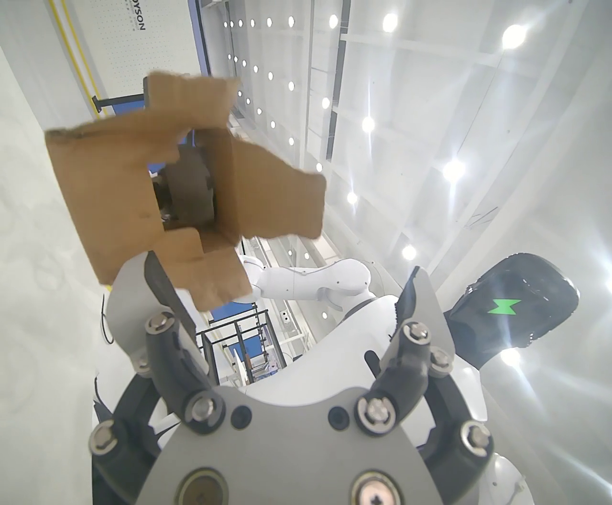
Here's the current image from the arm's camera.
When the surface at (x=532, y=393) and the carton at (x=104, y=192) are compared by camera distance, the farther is the surface at (x=532, y=393).
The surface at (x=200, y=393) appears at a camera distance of 6.0 cm.
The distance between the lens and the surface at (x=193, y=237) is 14.7 cm.
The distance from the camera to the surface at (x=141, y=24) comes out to 177.8 cm.
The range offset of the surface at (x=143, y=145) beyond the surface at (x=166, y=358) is 3.9 cm.
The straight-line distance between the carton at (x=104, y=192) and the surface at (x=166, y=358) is 9.0 cm.
